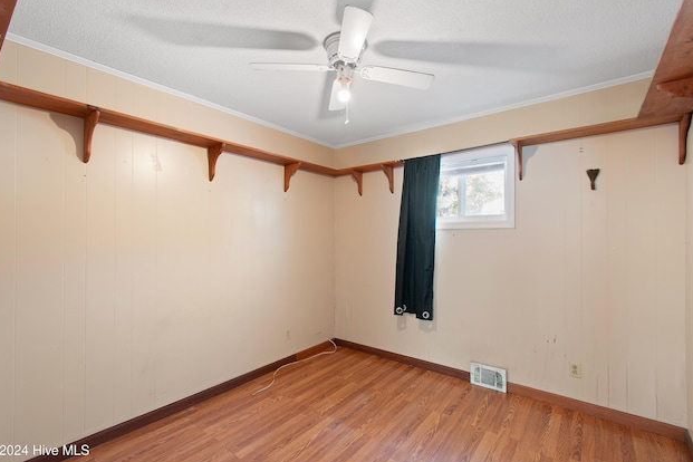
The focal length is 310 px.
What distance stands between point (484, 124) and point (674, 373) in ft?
7.42

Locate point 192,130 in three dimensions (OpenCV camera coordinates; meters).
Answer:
(-1.27, -0.83, 2.55)

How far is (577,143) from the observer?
7.95 feet

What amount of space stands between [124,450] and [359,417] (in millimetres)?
1547

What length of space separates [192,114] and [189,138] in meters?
0.26

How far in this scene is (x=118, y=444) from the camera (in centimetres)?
199

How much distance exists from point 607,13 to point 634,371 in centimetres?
227

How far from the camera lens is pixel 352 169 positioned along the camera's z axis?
139 inches

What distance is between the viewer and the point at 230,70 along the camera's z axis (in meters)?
2.15

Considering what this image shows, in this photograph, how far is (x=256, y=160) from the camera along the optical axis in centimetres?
302

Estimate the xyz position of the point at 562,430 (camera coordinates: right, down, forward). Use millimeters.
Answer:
(1495, 1378, 2138)

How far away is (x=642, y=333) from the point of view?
2.16 metres

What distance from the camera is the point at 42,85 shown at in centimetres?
183

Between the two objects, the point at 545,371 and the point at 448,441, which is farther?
the point at 545,371

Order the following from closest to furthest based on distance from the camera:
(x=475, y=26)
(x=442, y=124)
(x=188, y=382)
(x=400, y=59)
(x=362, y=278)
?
(x=475, y=26)
(x=400, y=59)
(x=188, y=382)
(x=442, y=124)
(x=362, y=278)

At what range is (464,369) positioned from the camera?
2.90 metres

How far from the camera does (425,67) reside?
212 centimetres

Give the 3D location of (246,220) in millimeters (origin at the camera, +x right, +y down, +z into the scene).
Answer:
(-956, -100, 2933)

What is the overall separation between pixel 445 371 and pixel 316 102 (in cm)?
276

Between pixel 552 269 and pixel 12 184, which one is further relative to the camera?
pixel 552 269

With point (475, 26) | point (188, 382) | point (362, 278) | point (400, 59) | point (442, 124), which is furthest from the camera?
point (362, 278)

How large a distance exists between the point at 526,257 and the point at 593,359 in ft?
2.84

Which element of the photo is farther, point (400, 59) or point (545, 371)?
point (545, 371)
